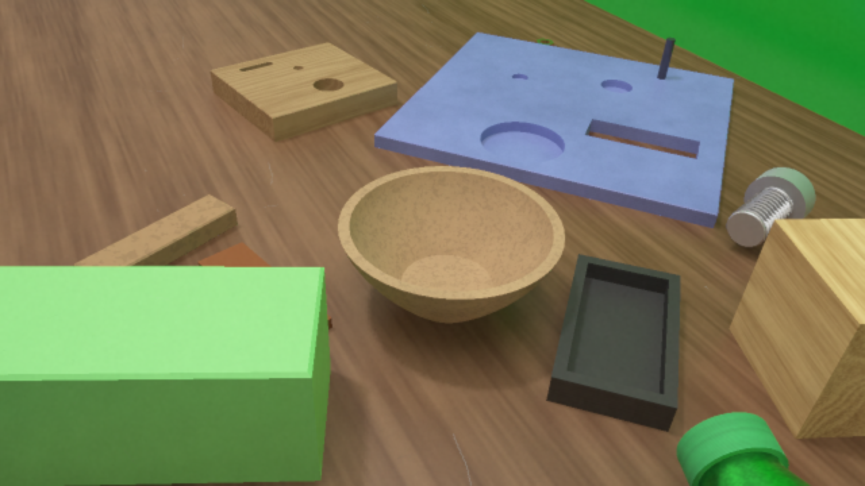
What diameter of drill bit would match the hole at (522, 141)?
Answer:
roughly 51 mm
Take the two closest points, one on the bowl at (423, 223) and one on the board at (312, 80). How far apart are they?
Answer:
roughly 126 mm
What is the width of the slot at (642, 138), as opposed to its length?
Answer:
roughly 24 mm
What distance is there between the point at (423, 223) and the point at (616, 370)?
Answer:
roughly 110 mm
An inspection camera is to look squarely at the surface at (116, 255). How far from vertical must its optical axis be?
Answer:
roughly 0 degrees
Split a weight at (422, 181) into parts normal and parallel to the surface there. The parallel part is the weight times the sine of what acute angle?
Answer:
roughly 69 degrees
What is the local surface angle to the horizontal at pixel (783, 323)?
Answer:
roughly 90 degrees
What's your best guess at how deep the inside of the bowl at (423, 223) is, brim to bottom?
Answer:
roughly 32 mm
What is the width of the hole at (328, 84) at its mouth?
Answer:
roughly 20 mm
